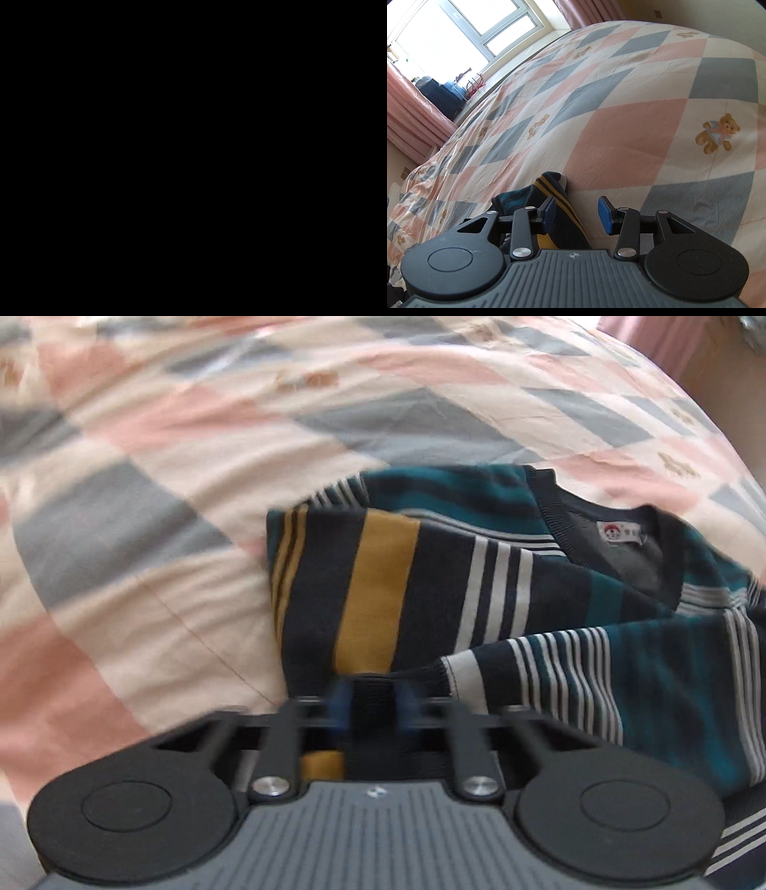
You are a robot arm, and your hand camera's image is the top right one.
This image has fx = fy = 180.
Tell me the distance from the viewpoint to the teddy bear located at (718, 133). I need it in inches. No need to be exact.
7 inches
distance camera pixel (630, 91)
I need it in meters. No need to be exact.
0.26 meters
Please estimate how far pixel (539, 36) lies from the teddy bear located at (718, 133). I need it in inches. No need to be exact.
91 inches
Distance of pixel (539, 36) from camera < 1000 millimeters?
No
